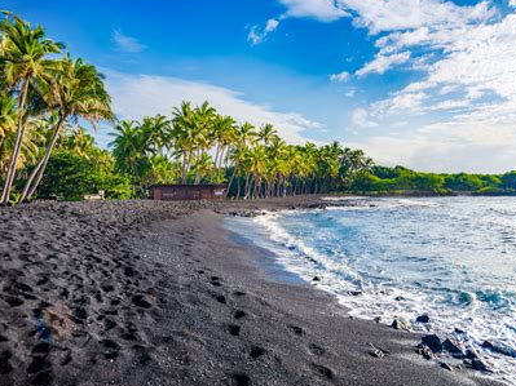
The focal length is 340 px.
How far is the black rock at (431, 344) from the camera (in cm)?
510.2
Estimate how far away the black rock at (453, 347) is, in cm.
501.0
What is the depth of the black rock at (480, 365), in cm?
453.1
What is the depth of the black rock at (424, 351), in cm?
483.2
